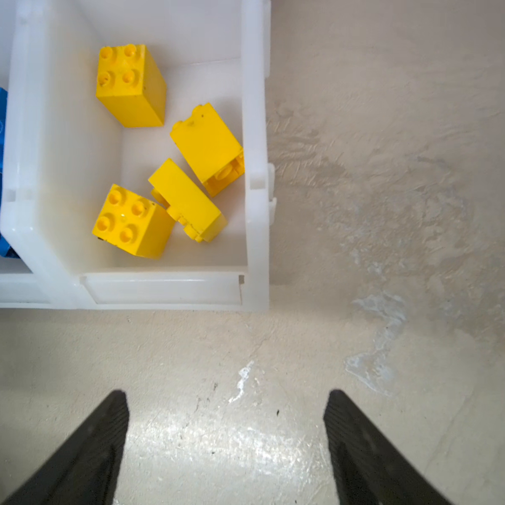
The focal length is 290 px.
Question: Which way, left or right in the camera's view, would the yellow lego seen at <131, 86> move if kicked on the side turned toward the yellow brick seen at <210, 148>?
Answer: left

Question: Would a right-to-left scan of this photo reach the yellow brick seen at <210, 148> before the yellow lego seen at <131, 86>?
Answer: yes

